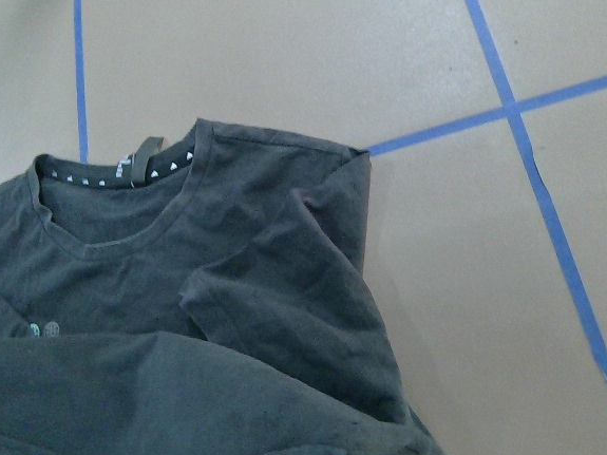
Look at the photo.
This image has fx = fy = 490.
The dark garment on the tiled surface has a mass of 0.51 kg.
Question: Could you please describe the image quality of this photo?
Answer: The photo is a little soft and grainy, with fairly even lighting.

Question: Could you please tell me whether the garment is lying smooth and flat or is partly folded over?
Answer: It is partly folded over, with loose creases in the fabric.

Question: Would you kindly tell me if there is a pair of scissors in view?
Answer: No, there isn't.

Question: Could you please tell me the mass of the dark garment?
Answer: The dark garment has a mass of 0.51 kg.

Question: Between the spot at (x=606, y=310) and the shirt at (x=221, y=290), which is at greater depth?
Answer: The shirt at (x=221, y=290).

